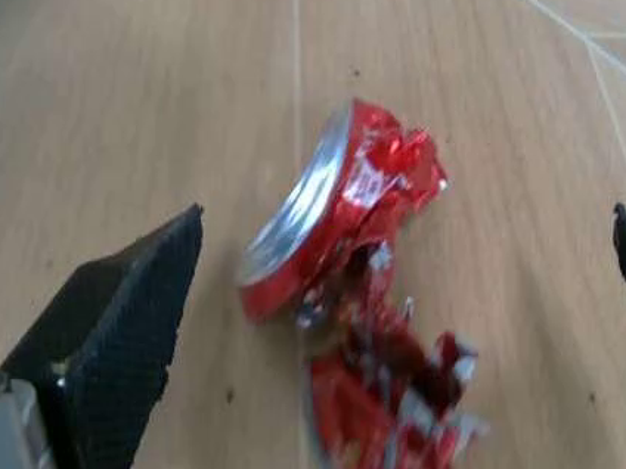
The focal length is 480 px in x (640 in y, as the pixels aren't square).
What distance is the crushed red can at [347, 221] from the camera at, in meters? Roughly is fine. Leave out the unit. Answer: 0.14
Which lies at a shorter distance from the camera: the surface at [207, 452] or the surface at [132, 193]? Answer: surface at [207, 452]
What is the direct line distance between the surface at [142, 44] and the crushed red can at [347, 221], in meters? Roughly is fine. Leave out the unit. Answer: 0.13
